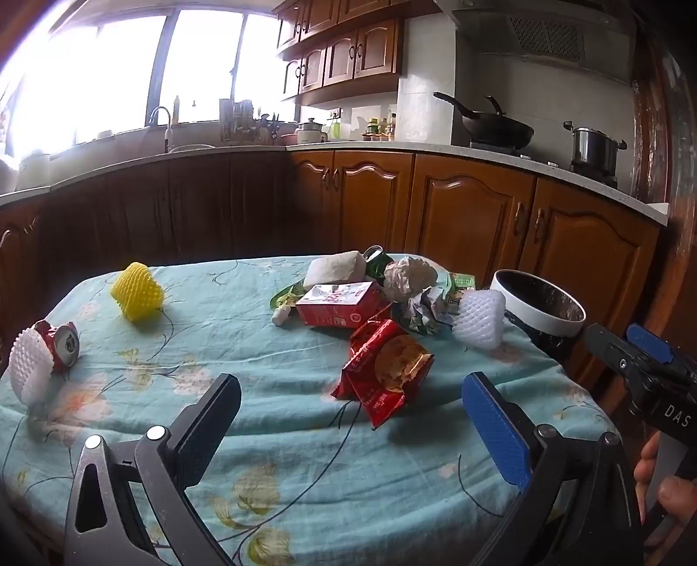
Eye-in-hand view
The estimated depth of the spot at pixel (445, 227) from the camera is 88.3 centimetres.
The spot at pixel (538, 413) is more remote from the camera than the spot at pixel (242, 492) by 6.1 centimetres.
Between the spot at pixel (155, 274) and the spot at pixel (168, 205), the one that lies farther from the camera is the spot at pixel (168, 205).
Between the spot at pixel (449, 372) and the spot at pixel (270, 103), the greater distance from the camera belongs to the spot at pixel (270, 103).
